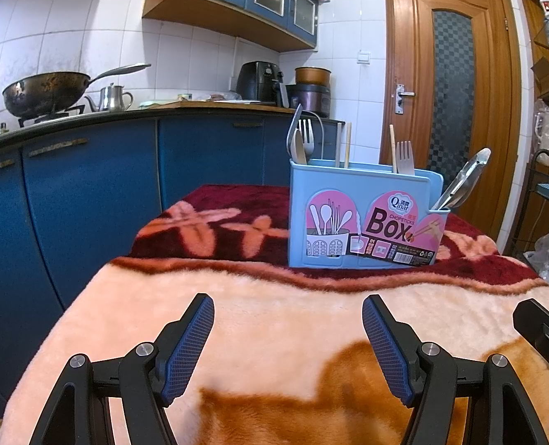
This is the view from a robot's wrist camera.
Who's closer to the camera, the blanket at x=279, y=344 or the light blue utensil holder at x=329, y=195?
the blanket
camera to the spot at pixel x=419, y=316 distance pls
185 mm
distance from the blanket at x=279, y=344 to the light blue utensil holder at x=329, y=195?
142 mm
The spot at pixel x=259, y=177 is how far from the camera?
1031 mm
How much distance separates the camera from the spot at pixel x=374, y=111?
1390 mm
Say the depth of the spot at pixel x=394, y=392.
65 mm
The spot at pixel x=442, y=353 and the spot at pixel x=218, y=72: which is further from the camera?
the spot at pixel x=218, y=72
Find the distance between the spot at pixel x=447, y=144 and the camera.
1158 mm
